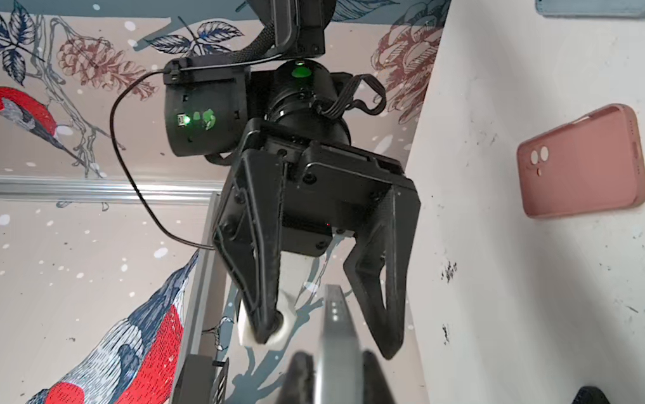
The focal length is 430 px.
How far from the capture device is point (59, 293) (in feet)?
2.86

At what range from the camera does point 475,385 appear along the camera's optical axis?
1.975 feet

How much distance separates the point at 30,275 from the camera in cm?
88.7

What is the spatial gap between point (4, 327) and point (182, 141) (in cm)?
75.1

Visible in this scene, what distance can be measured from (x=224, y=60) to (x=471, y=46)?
41.7 cm

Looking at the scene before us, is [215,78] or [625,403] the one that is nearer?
[215,78]

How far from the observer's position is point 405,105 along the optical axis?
2.864 feet

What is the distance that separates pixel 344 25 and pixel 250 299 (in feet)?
2.04

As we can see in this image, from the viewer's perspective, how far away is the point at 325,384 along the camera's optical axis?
7.6 centimetres

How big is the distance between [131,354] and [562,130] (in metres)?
0.77

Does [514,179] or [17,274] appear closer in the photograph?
[514,179]

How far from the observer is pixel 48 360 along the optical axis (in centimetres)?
80.4

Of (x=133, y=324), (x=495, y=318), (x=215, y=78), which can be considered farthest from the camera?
(x=133, y=324)

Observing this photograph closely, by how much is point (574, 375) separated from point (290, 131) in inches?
13.19

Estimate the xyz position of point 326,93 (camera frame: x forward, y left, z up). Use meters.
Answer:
(0.290, -0.003, 0.072)

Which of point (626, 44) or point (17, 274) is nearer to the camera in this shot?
point (626, 44)

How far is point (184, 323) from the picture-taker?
85.1 centimetres

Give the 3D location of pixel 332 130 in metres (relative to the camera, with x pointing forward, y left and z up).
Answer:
(0.269, -0.006, 0.044)

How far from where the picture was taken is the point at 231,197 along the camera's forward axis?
0.764 feet

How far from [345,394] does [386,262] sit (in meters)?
0.16

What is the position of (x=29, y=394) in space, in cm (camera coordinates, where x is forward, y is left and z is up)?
(77.3, 47.8, -28.5)

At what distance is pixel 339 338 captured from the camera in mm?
82

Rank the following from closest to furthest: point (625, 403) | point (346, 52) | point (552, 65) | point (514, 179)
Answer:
point (625, 403) → point (552, 65) → point (514, 179) → point (346, 52)
